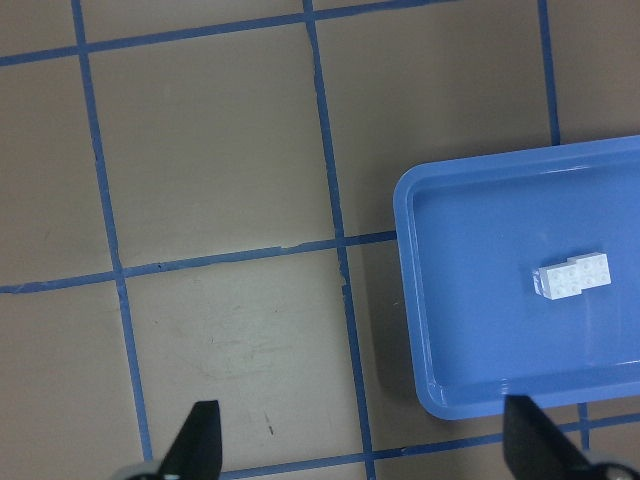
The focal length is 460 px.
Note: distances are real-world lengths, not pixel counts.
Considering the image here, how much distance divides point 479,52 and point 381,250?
0.761 feet

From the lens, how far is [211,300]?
1.643ft

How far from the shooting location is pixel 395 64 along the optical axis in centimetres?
48.8

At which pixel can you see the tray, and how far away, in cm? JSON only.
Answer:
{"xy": [408, 300], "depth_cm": 47.0}

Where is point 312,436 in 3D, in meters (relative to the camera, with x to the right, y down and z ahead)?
(-0.011, 0.213, 0.508)

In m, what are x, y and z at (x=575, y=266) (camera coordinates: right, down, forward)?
(0.259, 0.025, 0.476)

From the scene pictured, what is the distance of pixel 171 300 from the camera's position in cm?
50.1

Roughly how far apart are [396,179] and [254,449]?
0.33m

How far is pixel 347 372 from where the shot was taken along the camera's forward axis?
1.655 ft

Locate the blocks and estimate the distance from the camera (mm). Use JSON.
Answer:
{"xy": [573, 277], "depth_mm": 476}

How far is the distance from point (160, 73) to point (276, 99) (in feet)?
0.41

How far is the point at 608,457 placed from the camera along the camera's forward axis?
505 millimetres

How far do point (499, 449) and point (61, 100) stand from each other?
1.979ft

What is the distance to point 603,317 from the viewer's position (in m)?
0.50

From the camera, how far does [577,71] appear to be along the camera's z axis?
0.49m

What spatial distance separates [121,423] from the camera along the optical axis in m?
0.51
